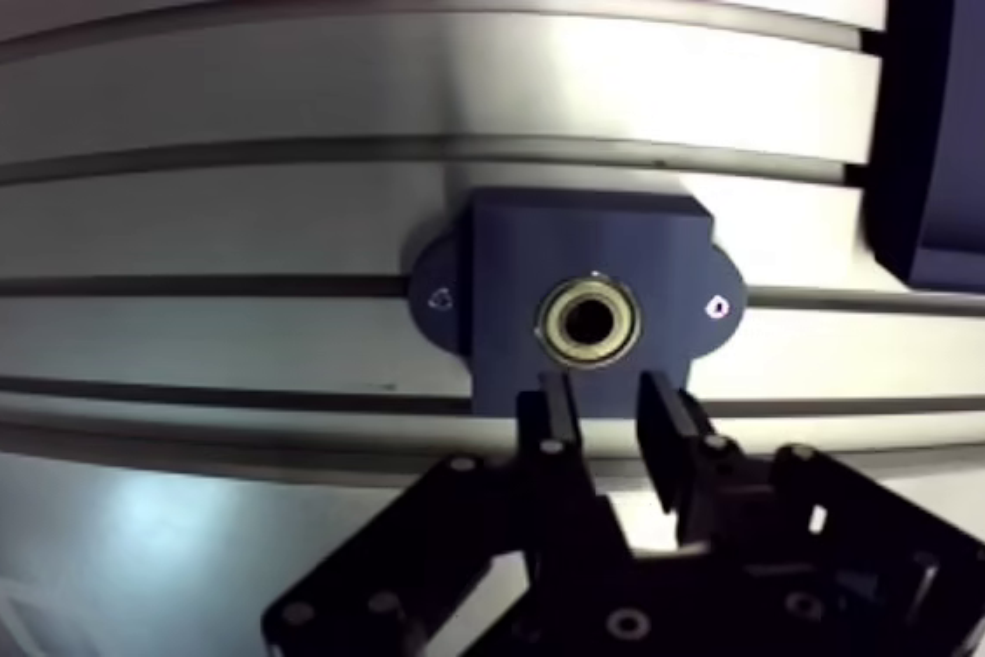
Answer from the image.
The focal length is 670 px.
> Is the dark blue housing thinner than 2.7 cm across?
no
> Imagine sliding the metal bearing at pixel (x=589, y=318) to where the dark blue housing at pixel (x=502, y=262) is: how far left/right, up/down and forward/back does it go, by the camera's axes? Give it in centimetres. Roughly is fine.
3 cm to the left; 2 cm up; 1 cm back
